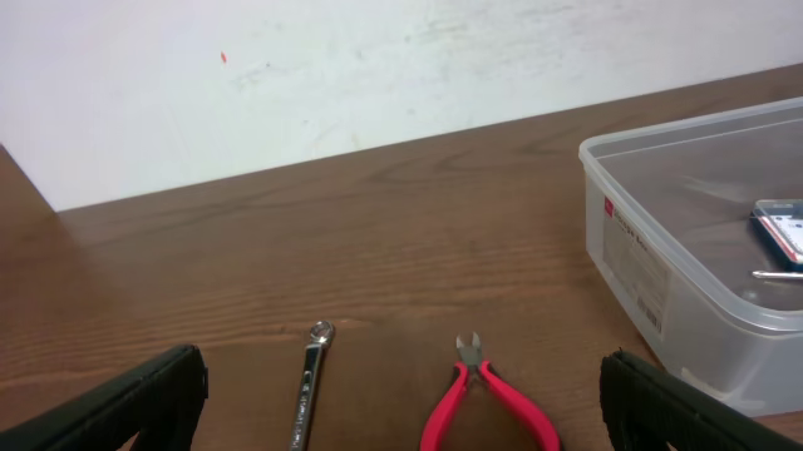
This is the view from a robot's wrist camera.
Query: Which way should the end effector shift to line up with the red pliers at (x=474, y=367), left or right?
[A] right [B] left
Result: A
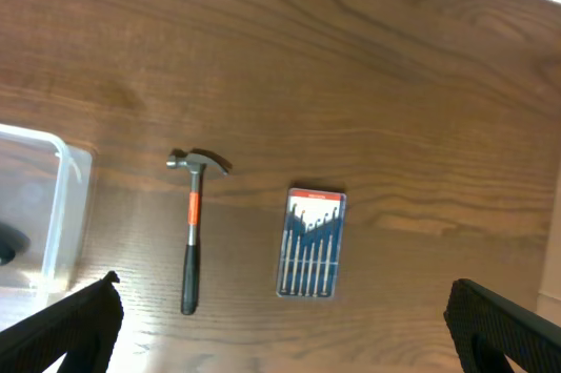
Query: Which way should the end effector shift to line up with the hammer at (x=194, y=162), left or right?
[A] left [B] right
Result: A
